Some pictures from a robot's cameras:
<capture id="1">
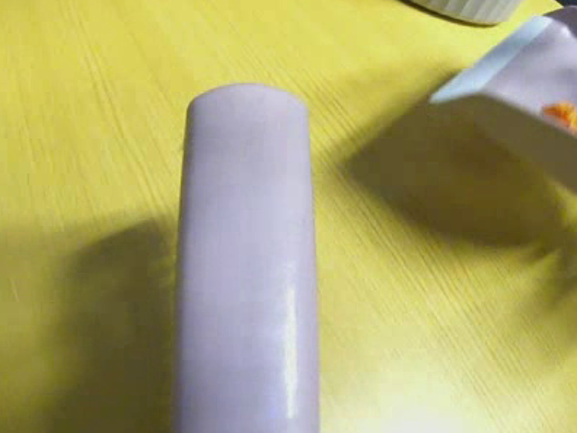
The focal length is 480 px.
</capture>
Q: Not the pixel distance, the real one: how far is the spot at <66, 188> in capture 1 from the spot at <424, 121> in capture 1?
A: 22.8cm
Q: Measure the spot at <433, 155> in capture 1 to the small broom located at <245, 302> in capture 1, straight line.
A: 21.3cm
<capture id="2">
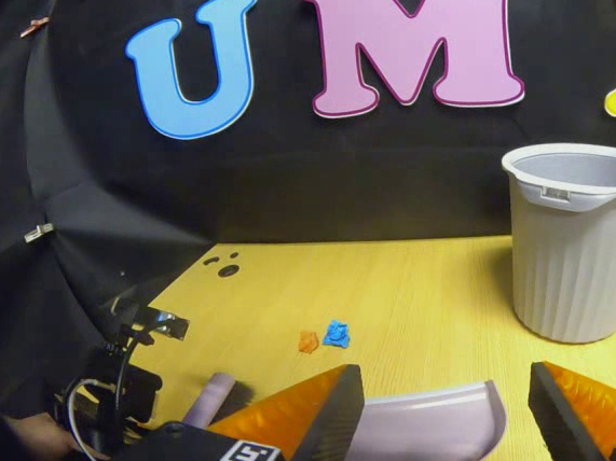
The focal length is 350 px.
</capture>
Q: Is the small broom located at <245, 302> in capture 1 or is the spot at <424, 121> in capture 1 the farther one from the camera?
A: The spot at <424, 121> in capture 1
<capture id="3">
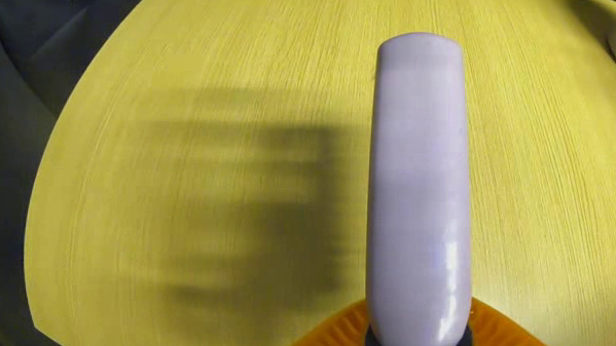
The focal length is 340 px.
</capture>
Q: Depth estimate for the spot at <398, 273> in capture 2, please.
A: 60.4cm
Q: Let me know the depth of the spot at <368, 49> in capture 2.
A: 50.0cm
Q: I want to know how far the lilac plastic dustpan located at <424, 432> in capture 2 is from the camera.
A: 29.3cm
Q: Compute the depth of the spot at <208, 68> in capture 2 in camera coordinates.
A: 59.9cm
